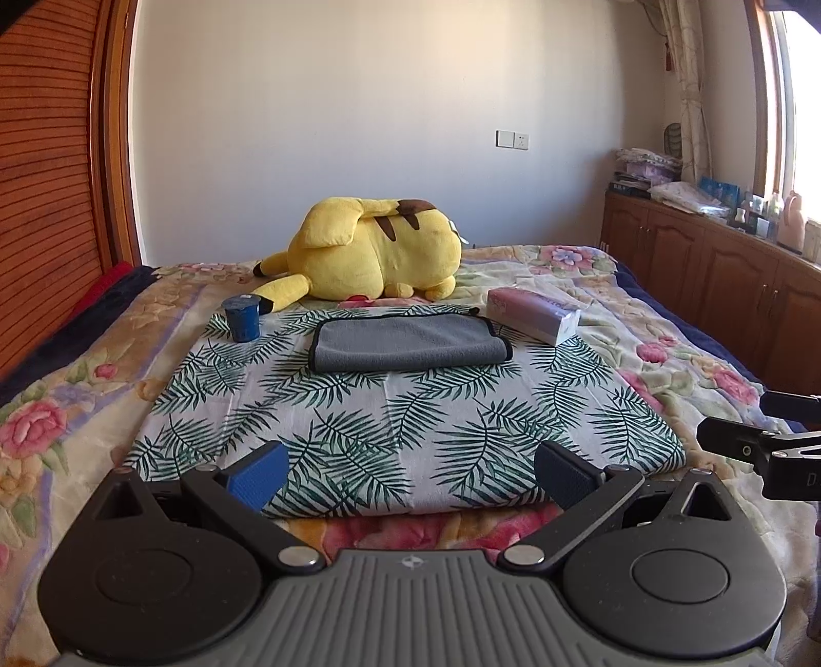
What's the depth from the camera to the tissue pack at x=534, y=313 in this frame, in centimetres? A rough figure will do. Close to 63 cm.
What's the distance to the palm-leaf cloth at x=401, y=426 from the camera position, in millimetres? Roughly 432 mm.
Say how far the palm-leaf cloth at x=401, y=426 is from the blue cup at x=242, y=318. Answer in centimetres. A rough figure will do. The distance is about 34 cm.
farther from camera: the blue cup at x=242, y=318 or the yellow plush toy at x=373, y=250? The yellow plush toy, by depth.
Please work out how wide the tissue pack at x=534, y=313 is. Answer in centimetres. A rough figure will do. About 8 cm, judging by the image.
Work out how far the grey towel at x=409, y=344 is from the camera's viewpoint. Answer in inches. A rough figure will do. The camera is 23 in from the grey towel at x=409, y=344.
